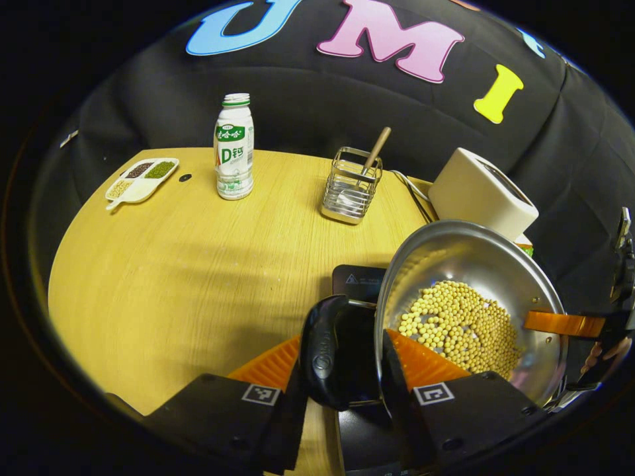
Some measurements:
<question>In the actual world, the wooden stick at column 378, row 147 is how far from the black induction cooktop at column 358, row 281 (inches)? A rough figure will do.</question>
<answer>Approx. 10in.</answer>
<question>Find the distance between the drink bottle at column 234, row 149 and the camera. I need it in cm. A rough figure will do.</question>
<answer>Approx. 27cm.</answer>
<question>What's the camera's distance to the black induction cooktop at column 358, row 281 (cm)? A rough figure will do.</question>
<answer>Approx. 20cm.</answer>
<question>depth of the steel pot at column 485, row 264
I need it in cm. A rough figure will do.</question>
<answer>Approx. 20cm.</answer>
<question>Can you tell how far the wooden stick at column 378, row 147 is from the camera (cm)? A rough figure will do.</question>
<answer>Approx. 32cm.</answer>
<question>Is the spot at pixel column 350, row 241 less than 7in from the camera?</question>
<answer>No.</answer>
